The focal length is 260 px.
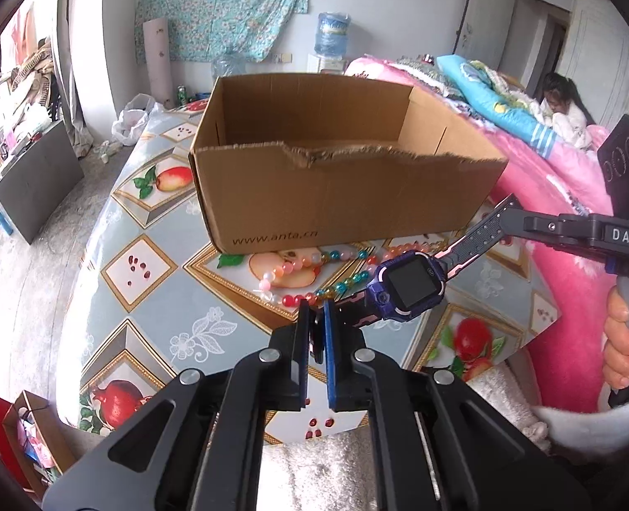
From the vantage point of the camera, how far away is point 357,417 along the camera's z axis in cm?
15.9

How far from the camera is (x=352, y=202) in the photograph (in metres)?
0.207

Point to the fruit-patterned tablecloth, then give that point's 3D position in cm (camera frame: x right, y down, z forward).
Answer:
(161,308), at (-13.3, 4.8, 18.9)

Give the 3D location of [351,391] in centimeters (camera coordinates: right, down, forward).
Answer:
(1.1, 4.2, 7.0)

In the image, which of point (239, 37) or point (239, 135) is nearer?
point (239, 135)

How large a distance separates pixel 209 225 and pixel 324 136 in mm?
264

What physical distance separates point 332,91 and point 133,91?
6.132ft

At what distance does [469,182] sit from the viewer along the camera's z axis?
8.52 inches

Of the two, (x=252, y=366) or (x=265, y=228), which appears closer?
(x=252, y=366)

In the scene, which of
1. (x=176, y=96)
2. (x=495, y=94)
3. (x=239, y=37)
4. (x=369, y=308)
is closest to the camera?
(x=369, y=308)

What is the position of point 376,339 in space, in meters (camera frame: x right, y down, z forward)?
(0.051, 0.069, 0.198)

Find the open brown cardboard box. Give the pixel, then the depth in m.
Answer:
(339, 192), 0.194 m

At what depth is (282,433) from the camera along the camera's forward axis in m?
0.147

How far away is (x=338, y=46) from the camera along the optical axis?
57.59 inches

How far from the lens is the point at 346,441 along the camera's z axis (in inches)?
6.35

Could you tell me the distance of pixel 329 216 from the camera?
0.217 meters

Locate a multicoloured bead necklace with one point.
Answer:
(310, 279)

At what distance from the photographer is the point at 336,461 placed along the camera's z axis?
5.92 inches

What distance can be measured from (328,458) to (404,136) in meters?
0.454

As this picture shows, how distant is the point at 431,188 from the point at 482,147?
11.1 cm
